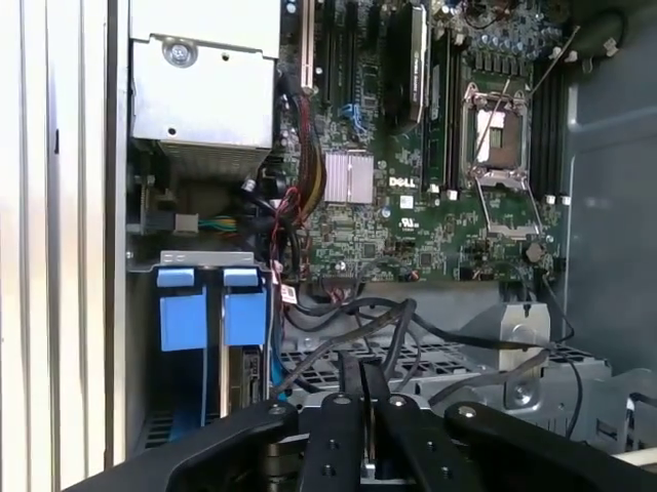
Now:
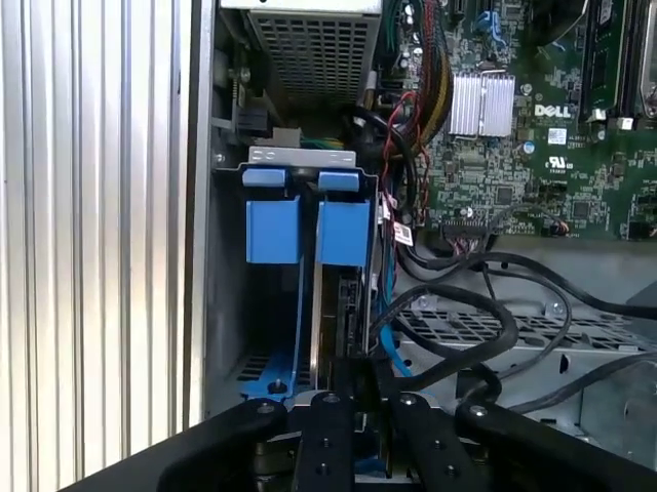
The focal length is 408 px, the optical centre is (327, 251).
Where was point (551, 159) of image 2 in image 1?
[403, 220]
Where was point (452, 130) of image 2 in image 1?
[326, 198]
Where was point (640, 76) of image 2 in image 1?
[460, 158]
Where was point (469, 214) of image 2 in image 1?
[342, 267]
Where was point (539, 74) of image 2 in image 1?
[391, 152]
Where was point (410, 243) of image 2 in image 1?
[294, 301]
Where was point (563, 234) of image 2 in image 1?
[414, 280]
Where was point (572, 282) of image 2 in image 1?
[422, 317]
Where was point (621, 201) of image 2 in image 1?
[453, 251]
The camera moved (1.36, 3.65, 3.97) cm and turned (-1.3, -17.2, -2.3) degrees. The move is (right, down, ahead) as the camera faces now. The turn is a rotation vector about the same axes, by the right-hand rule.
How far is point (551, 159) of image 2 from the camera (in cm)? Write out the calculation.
In image 1: (403, 220)
Lens distortion: small
Corrected for the turn = (403, 220) rotated by (1.3, 17.2, 2.3) degrees = (544, 213)
Disparity in y = 213 − 159 = 54 px
Pixels from centre = 213 − 251 = -38 px
Depth = (focal length × move down − pixels from centre × move ahead) / disparity = (408 × 3.65 − (-38) × 3.97) / 54 = (1489.2 − (-150.86)) / 54 = 1640.06 / 54 = 30.4 cm
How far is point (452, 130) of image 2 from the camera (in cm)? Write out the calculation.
In image 1: (326, 198)
Lens distortion: small
Corrected for the turn = (326, 198) rotated by (1.3, 17.2, 2.3) degrees = (455, 188)
Disparity in y = 188 − 130 = 58 px
Pixels from centre = 188 − 251 = -63 px
Depth = (focal length × move down − pixels from centre × move ahead) / disparity = (408 × 3.65 − (-63) × 3.97) / 58 = (1489.2 − (-250.11)) / 58 = 1739.31 / 58 = 30.0 cm
